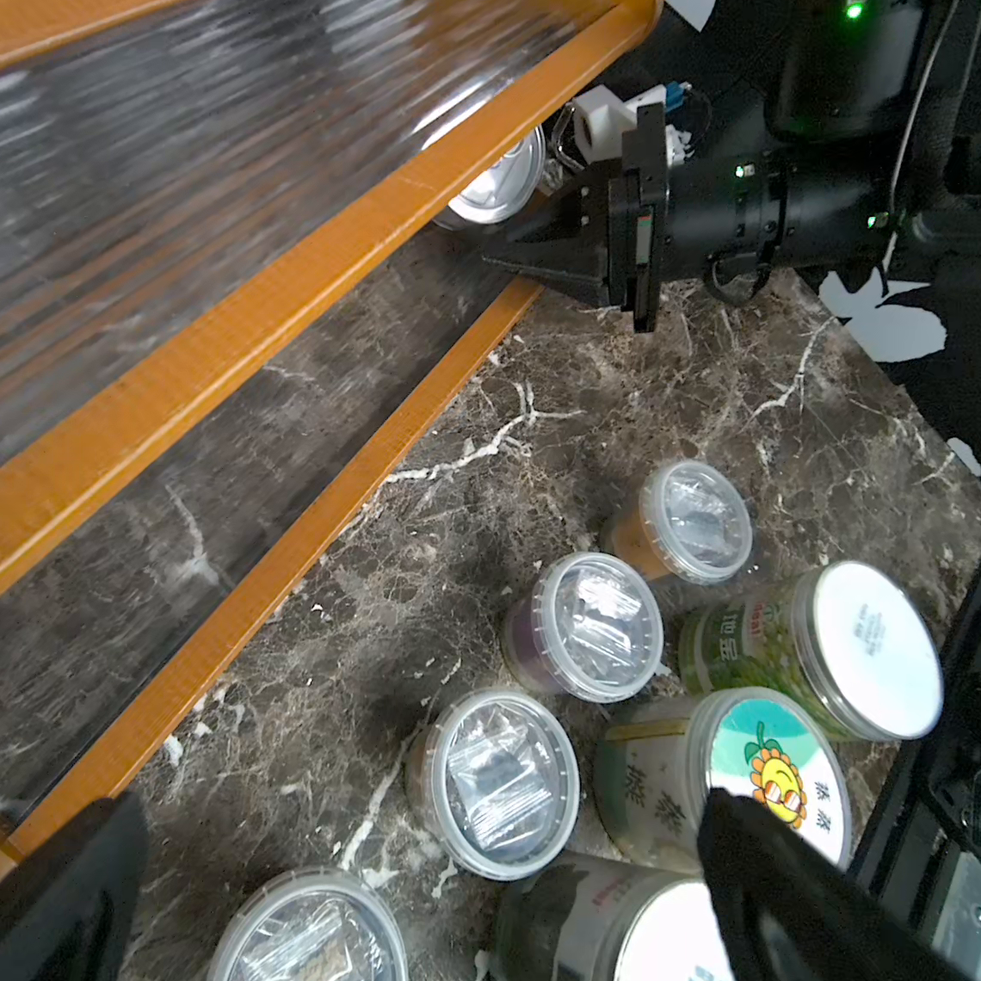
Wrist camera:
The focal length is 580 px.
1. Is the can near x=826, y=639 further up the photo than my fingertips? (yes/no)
Yes.
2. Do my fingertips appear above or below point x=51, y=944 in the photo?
Above.
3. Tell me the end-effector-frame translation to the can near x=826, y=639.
20.1 cm right, 10.3 cm down, 16.4 cm forward.
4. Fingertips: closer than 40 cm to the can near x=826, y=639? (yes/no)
Yes.
